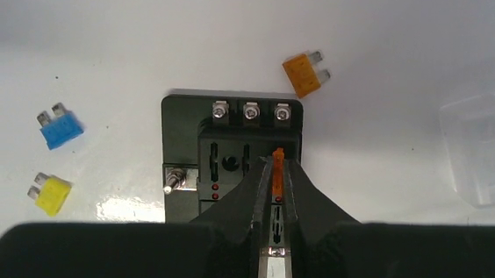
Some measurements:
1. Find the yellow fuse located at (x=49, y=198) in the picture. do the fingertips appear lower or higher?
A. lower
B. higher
B
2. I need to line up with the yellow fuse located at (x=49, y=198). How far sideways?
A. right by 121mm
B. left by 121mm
B
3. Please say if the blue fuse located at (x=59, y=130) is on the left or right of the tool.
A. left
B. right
A
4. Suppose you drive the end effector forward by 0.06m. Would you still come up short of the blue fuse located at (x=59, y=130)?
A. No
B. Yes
A
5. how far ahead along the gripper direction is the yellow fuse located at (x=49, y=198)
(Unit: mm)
5mm.
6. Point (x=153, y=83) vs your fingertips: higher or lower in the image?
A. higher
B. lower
A
